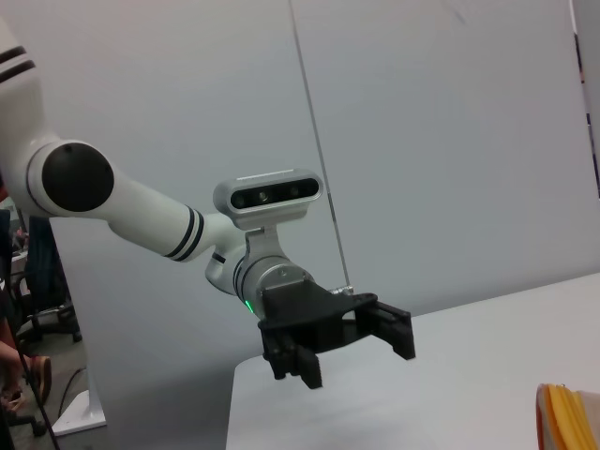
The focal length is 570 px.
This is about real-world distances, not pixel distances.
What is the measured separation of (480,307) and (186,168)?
0.50 m

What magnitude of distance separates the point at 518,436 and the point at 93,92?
72.1cm

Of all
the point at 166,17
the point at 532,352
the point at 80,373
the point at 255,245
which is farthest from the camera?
the point at 80,373

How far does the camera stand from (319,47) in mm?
851

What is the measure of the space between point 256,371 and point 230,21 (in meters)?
0.52

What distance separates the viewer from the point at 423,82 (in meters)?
0.87

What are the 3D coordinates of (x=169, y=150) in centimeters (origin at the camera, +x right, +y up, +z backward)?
(-20.9, 11.6, -86.7)

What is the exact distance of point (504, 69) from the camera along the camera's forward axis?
2.842ft

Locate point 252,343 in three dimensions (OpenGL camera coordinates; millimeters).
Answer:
(-86, -187, -907)

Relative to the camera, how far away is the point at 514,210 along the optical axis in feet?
2.96

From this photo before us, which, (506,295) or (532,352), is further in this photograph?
(506,295)

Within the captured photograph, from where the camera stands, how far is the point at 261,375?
0.82m

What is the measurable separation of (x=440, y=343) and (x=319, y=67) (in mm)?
440

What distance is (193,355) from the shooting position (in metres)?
0.91

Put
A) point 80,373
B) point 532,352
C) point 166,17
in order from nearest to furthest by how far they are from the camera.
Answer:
point 532,352 → point 166,17 → point 80,373

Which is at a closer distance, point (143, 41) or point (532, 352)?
point (532, 352)

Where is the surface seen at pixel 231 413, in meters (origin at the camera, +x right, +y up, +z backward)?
(-0.096, -0.240, -0.731)

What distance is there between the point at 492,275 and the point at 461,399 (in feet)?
1.07

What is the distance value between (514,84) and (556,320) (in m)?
0.35

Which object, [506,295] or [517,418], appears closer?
[517,418]

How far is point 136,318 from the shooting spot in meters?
0.89

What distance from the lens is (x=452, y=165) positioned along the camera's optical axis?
888 millimetres

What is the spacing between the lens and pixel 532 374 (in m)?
0.66
